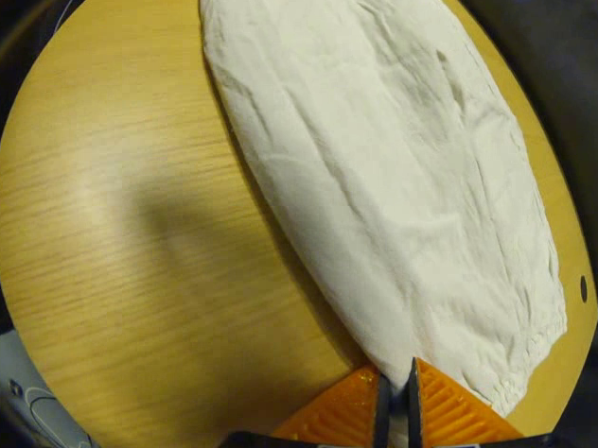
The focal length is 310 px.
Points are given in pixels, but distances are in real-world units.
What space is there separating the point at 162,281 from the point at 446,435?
110 mm

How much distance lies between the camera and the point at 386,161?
16.2cm

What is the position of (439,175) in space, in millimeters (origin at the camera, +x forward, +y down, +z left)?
(178, -37, -89)

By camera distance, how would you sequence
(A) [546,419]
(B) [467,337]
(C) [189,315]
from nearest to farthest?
(C) [189,315] < (B) [467,337] < (A) [546,419]

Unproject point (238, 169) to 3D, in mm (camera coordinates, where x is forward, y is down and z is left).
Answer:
(126, -26, 27)

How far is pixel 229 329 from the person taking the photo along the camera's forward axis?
105 mm

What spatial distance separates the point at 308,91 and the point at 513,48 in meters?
0.665

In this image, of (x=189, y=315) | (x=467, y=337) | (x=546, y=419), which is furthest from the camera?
(x=546, y=419)

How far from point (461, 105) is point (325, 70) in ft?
0.375

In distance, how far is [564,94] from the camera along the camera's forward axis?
36.7 centimetres

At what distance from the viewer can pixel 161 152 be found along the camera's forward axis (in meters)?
0.110

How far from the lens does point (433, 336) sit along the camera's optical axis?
0.135m

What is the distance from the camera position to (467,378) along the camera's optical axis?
0.447ft

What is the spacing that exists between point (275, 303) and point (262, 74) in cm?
11.7

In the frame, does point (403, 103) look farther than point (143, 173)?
Yes

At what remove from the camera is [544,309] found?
214mm

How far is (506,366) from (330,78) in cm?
25.3

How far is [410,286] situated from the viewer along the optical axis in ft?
0.448

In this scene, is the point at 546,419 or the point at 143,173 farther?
the point at 546,419

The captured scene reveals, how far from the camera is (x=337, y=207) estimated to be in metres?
0.130

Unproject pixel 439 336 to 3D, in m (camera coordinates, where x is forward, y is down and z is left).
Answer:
(0.137, 0.069, -0.071)

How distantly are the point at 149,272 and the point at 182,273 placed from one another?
1.3 cm
